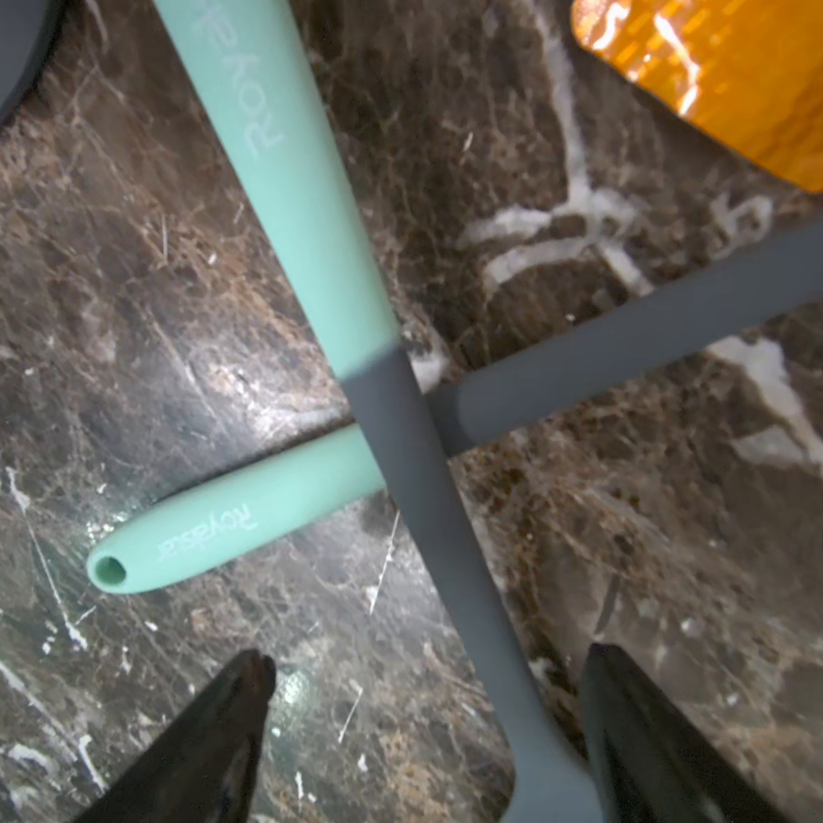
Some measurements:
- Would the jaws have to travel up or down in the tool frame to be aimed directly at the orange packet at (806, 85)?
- In gripper coordinates, the vertical direction toward the orange packet at (806, 85) is up.
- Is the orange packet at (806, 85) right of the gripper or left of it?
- For alignment with the orange packet at (806, 85), the direction of travel is right.
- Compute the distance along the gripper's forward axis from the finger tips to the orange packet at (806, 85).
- Along where the gripper points, the separation between its tips and the orange packet at (806, 85) is 2.4 centimetres.
